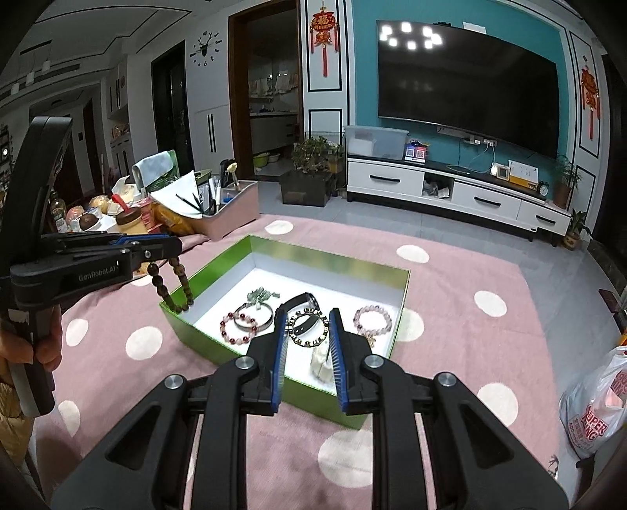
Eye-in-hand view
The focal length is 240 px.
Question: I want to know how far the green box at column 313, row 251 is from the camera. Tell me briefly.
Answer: Maybe 0.4 m.

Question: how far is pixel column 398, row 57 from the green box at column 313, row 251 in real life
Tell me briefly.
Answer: That's roughly 2.0 m.

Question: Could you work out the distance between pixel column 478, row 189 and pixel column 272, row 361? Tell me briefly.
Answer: About 1.9 m apart.

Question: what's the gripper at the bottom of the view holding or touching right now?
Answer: a dark beaded bracelet, it seems

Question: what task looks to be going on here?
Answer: it looks like bracelets are being moved into or out of a box with two grippers.

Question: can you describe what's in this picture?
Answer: a gripper reaches over a green and white box of bracelets on a pink polka dot tablecloth, with a second gripper on the left and a living room with a big tv behind.

